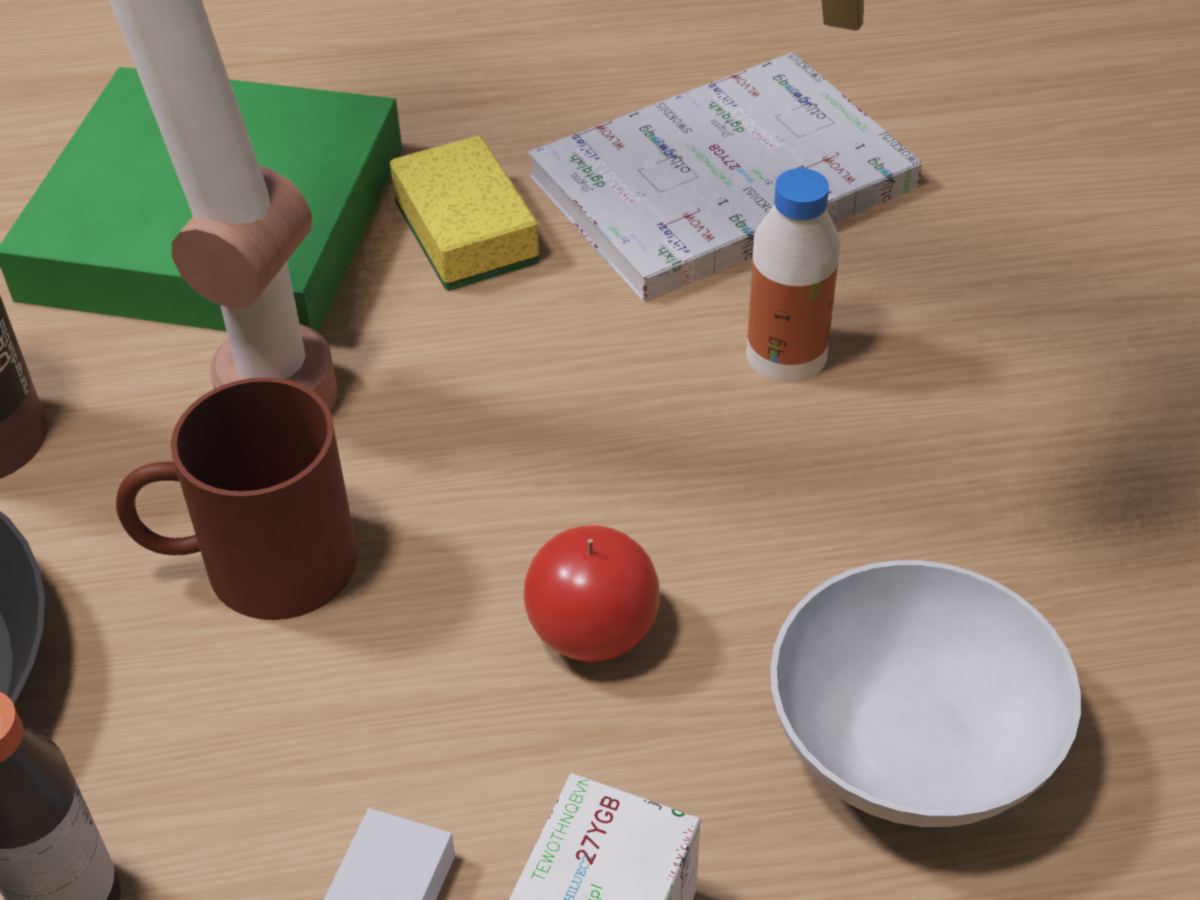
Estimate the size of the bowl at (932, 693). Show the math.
Actual size ≈ 14.7 cm
Opposite edges: (773, 693), (1080, 693)
Size in pixels = 1080 − 773 = 307 px
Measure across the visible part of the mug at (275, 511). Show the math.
Actual size ≈ 12.7 cm
Opposite edges: (176, 423), (349, 578)
Size in pixels = √((349 − 176)² + (578 − 423)²) = 232 px
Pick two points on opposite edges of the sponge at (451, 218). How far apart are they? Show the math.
Actual size ≈ 7.2 cm
Opposite edges: (416, 239), (512, 184)
Size in pixels = √((512 − 416)² + (239 − 184)²) = 111 px
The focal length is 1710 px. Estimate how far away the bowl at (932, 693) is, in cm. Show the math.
Distance from the camera = focal length × actual size / size in pixels = 1710 × 14.7 / 307 = 81.9 cm
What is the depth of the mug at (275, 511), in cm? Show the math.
Distance from the camera = focal length × actual size / size in pixels = 1710 × 12.7 / 232 = 93.6 cm
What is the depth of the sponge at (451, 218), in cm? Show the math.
Distance from the camera = focal length × actual size / size in pixels = 1710 × 7.2 / 111 = 110.9 cm
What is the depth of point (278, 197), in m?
0.928
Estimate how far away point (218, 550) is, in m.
0.887
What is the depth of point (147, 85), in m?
0.853
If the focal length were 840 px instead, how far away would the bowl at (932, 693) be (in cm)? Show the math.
Distance from the camera = focal length × actual size / size in pixels = 840 × 14.7 / 307 = 40.2 cm
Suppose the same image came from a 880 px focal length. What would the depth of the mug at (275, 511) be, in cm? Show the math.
Distance from the camera = focal length × actual size / size in pixels = 880 × 12.7 / 232 = 48.2 cm
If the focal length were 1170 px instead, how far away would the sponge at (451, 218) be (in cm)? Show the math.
Distance from the camera = focal length × actual size / size in pixels = 1170 × 7.2 / 111 = 75.9 cm
